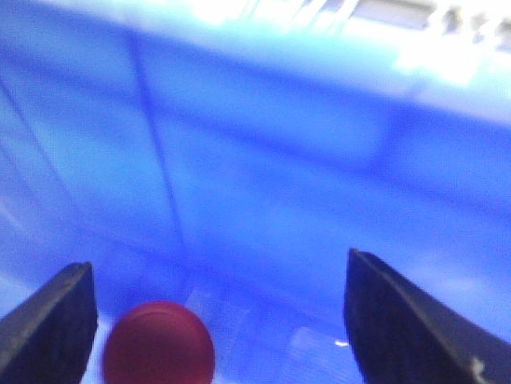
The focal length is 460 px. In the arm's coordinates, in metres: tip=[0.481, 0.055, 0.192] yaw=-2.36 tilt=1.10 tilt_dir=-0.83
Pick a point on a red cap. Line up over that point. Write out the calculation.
Red cap: at (158, 349)
Where the gripper would land: (210, 367)
Error right in the picture ≈ -0.018 m
Error up in the picture ≈ 0.006 m
Picture right, in the arm's axes = (cos(yaw), sin(yaw)) = (cos(-2.36), sin(-2.36)) = (-0.710, -0.704)
Picture up, in the arm's axes = (-sin(yaw), cos(yaw)) = (0.704, -0.710)
Move = error right × picture right + error up × picture up = -0.018 × (-0.710, -0.704) + 0.006 × (0.704, -0.710) = (0.017, 0.008) m
Goal = tip + move = (0.481, 0.055) + (0.017, 0.008) = (0.498, 0.063) m
Length of the move = √(0.017² + 0.008²) = 0.019 m
Lined up before moving (within 0.02 m)? 0.019 < 0.02, so yes
